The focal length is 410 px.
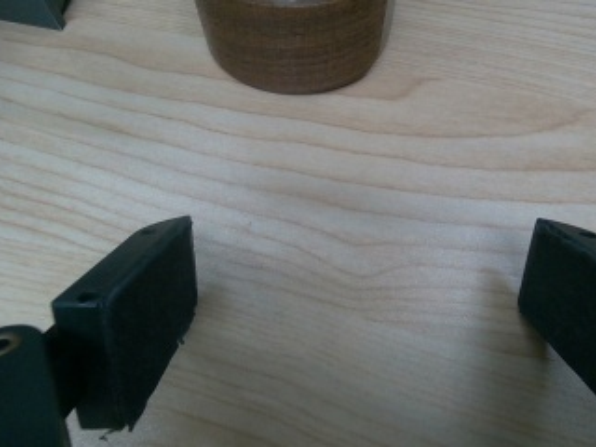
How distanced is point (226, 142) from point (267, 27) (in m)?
0.04

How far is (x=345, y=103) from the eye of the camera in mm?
132

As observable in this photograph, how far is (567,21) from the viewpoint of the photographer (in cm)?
14.6

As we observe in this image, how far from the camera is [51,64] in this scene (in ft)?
0.48

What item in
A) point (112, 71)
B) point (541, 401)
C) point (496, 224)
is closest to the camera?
point (541, 401)

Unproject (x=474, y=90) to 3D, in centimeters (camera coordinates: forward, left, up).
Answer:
(13.2, -5.9, 4.5)

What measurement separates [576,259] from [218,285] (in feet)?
0.26

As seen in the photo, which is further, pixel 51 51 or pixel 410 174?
pixel 51 51

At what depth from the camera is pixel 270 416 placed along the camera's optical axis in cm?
9.1

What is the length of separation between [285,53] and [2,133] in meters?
0.09

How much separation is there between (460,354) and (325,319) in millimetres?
33

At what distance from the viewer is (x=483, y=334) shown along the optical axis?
3.78 inches

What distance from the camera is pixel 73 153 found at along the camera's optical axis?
12.8cm

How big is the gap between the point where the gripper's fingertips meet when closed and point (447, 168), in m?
0.04

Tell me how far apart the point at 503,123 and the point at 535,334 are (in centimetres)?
6.6

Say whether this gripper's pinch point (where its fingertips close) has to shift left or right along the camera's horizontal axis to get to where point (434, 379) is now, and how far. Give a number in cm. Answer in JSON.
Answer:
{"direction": "right", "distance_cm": 1.7}

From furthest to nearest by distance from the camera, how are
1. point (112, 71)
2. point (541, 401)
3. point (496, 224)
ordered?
1. point (112, 71)
2. point (496, 224)
3. point (541, 401)

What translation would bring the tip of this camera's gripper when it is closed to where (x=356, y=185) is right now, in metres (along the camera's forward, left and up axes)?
(0.005, -0.003, 0.018)

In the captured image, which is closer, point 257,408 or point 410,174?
point 257,408

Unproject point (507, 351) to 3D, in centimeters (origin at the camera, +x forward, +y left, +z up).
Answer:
(9.4, -5.0, -3.0)

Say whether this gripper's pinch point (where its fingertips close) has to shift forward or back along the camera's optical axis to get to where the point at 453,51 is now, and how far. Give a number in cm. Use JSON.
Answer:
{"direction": "forward", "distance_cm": 2.9}

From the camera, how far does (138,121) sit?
13.3cm

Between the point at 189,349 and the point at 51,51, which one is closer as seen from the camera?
the point at 189,349

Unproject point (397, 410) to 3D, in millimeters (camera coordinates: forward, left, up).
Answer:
(89, -22, -42)

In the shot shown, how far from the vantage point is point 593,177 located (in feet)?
0.38

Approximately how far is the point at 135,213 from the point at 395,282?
0.245 feet

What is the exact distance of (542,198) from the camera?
0.368ft
